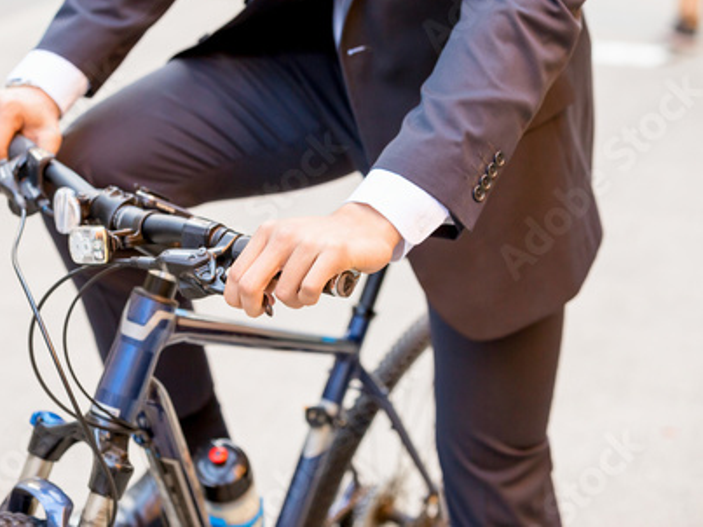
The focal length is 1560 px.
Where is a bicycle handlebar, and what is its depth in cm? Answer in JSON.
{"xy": [142, 213], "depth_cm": 159.7}
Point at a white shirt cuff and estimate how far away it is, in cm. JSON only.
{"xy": [402, 206], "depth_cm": 155.1}
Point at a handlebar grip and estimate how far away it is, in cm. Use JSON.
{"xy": [330, 287], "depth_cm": 143.9}
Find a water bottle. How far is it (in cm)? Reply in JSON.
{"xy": [229, 485], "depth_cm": 191.2}
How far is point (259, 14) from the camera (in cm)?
203.5
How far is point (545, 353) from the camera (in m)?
2.008
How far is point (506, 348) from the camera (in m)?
1.996
